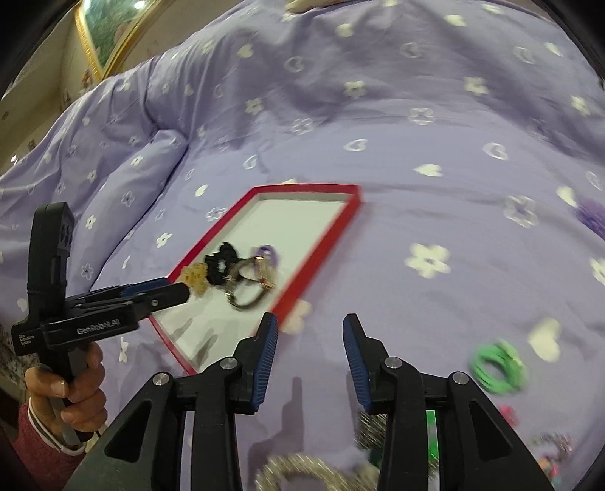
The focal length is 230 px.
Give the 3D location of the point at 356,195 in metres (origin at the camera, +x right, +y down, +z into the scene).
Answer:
(0.061, -0.080, 0.279)

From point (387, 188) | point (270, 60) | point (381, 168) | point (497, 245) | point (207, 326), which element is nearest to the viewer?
point (497, 245)

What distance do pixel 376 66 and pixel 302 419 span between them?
1.809 ft

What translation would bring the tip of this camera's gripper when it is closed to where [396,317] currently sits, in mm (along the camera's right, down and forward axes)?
(75, 13, 54)

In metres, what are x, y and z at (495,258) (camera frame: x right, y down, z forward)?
(0.184, 0.000, 0.173)

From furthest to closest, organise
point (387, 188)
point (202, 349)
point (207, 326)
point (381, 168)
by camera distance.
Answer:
point (381, 168) > point (387, 188) > point (207, 326) > point (202, 349)

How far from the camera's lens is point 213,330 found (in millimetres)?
241

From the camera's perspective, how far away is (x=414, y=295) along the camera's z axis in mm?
190

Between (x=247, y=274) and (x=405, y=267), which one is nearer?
(x=405, y=267)

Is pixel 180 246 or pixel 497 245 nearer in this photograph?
pixel 497 245

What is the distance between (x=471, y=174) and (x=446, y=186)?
0.165ft

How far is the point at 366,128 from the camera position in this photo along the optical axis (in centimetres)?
37.6

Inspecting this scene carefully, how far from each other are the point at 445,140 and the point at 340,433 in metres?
0.411

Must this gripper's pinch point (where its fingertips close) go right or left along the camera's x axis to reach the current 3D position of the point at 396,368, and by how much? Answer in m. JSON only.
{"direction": "right", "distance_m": 0.030}

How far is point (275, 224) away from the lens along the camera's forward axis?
0.340 metres

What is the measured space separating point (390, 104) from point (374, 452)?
1.652ft

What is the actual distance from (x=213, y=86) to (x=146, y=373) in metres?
0.652

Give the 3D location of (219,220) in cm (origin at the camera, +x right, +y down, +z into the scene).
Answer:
(-14.7, -6.4, 36.6)

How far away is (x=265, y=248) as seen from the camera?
0.290m

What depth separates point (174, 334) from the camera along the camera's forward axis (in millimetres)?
258

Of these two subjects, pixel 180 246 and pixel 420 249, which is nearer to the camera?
pixel 420 249

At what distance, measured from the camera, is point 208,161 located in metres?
0.564

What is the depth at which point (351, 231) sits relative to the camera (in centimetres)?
27.0

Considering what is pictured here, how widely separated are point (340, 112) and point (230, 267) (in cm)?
36.6

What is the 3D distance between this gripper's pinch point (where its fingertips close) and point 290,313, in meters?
0.094

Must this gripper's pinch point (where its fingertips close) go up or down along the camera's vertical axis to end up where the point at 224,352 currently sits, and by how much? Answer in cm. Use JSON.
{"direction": "down", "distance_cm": 5.9}

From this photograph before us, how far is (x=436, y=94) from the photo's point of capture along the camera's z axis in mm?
304
